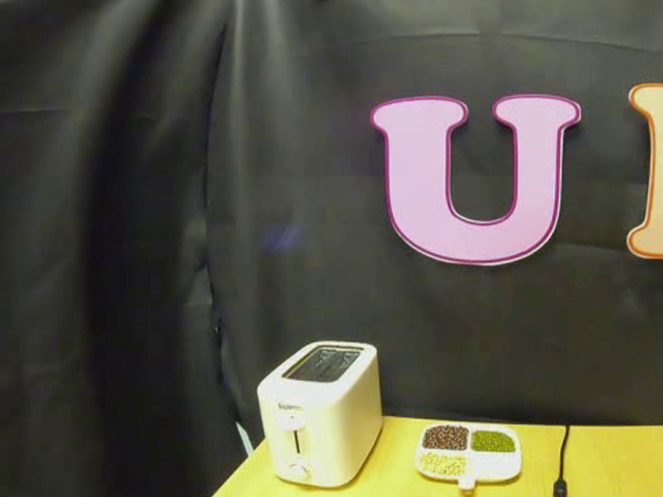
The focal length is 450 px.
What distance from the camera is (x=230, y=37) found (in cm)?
77.2

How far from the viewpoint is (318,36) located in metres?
0.698

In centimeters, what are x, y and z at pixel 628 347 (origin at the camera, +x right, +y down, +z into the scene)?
(43.7, 15.4, 52.6)

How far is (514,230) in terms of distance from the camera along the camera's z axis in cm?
58.6

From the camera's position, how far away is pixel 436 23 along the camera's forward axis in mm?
603

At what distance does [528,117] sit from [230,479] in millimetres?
714

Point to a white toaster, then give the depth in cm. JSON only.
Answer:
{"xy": [319, 411], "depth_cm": 49.1}

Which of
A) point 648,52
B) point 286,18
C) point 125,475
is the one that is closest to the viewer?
point 648,52

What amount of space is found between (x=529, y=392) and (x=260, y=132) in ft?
2.192

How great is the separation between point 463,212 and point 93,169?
1.859 ft

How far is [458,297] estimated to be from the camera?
0.631m

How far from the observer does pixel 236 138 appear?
0.758m

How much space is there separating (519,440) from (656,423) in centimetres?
24.7

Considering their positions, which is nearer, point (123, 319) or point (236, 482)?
point (236, 482)

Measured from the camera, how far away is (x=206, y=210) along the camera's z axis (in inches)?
31.31

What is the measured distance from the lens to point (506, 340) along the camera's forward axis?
1.985 ft

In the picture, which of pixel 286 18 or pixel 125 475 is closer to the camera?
pixel 125 475

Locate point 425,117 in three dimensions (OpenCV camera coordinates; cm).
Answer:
(12.9, -22.9, 62.6)
